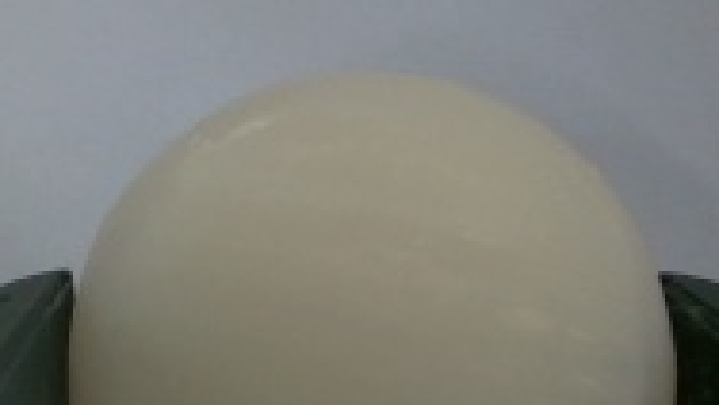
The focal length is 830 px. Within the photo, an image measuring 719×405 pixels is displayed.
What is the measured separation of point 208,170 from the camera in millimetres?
75

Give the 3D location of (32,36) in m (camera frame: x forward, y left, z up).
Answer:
(0.132, 0.053, 0.027)

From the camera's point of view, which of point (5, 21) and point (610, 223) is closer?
point (610, 223)

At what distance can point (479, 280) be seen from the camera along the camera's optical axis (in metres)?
0.07

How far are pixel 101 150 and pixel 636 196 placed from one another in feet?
0.27

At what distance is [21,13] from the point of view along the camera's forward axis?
13.3cm

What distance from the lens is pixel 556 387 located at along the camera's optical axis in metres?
0.07

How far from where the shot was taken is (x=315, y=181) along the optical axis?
73 millimetres

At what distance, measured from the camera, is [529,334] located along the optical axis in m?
0.07

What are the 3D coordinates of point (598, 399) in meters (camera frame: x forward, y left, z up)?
(0.073, -0.021, -0.017)

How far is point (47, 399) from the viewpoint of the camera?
0.08 metres

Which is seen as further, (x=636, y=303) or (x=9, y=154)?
(x=9, y=154)

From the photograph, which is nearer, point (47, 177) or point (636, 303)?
point (636, 303)

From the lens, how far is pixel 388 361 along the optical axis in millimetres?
71

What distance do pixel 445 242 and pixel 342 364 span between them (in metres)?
0.01

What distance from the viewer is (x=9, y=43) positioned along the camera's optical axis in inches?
5.19

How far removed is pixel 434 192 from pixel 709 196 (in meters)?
0.07

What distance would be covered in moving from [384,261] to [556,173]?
18 millimetres

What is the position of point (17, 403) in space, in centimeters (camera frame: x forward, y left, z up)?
(7.2, 3.1, -1.8)

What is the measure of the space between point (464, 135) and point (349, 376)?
24mm
